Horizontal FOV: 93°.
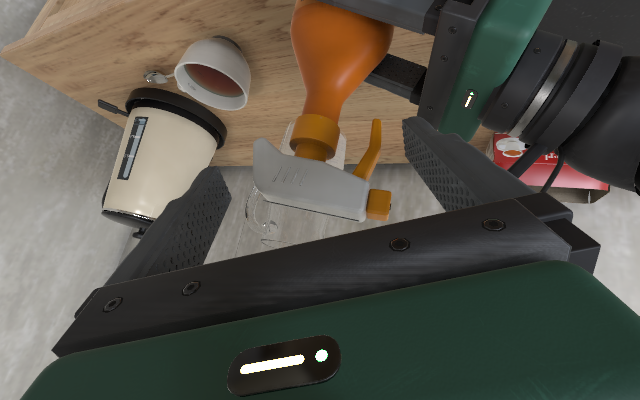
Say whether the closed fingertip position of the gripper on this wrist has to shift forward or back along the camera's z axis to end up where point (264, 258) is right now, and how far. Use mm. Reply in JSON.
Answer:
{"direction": "back", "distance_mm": 108}

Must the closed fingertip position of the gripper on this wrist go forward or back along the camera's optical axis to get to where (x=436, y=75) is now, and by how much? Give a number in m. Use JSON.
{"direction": "forward", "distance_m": 0.022}

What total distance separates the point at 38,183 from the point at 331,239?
913 millimetres

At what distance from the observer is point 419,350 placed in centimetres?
4.6

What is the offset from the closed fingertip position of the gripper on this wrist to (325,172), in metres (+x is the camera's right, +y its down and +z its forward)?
(0.008, 0.006, 0.007)

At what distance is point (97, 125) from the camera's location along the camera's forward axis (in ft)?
2.669

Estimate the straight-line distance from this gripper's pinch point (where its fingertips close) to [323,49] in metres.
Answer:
0.090

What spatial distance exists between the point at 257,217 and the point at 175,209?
0.590 m

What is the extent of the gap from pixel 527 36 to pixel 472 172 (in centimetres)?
10.2

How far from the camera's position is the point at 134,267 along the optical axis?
0.106 meters

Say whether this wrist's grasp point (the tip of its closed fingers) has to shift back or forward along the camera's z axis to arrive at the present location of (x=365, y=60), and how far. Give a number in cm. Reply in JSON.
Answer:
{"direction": "forward", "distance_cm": 3.6}

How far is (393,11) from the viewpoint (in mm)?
195

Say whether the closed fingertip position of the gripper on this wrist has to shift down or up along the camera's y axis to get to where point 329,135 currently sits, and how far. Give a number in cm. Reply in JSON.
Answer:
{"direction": "up", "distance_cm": 1.9}

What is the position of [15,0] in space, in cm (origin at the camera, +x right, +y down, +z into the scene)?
(-66.2, -43.3, 66.2)

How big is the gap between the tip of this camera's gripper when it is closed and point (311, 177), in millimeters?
12

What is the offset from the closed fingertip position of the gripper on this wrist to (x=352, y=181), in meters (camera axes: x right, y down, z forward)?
(0.025, 0.012, 0.002)

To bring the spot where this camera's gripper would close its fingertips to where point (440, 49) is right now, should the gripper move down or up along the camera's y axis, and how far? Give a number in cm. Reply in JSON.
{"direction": "up", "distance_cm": 6.9}

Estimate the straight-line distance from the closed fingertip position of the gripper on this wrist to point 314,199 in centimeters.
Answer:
2.3

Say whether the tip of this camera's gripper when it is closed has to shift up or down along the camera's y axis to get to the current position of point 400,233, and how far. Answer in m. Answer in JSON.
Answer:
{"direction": "down", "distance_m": 0.031}

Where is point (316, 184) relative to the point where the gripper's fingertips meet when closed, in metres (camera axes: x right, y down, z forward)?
(0.003, 0.014, 0.006)
